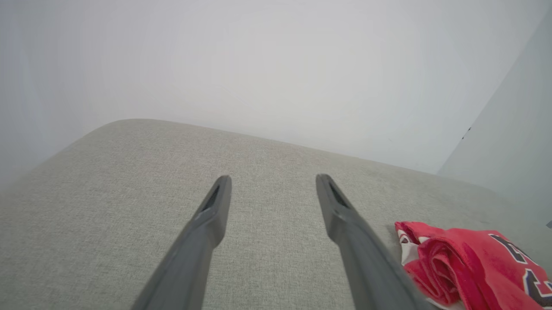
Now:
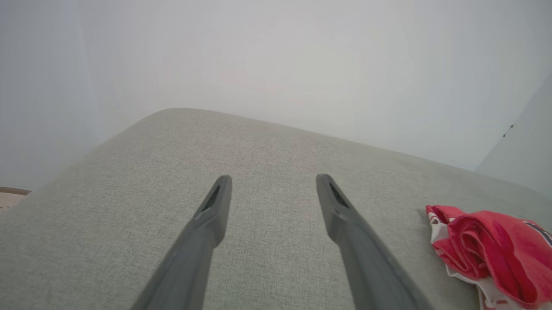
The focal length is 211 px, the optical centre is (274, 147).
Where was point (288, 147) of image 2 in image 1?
[252, 162]
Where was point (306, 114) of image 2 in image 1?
[275, 121]
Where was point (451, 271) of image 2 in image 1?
[423, 295]
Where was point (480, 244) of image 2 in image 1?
[451, 270]
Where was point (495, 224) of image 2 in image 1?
[464, 246]
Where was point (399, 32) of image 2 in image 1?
[364, 39]
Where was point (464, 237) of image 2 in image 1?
[434, 261]
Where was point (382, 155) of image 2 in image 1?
[351, 165]
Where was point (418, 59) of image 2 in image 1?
[382, 66]
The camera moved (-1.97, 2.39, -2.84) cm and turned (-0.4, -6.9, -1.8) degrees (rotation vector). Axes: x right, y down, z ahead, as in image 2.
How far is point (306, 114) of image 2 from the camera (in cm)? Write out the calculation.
In image 1: (275, 121)
Lens distortion: small
Without the rotation = (275, 121) rotated by (0.4, 6.9, 1.8) degrees = (301, 120)
Parallax in y = 120 - 114 = 6 px, too small to triangulate
Estimated depth ≈ 66.1 cm
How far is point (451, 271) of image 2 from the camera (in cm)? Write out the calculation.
In image 1: (423, 295)
Lens distortion: too large to triangulate
Estimated depth ≈ 22.6 cm
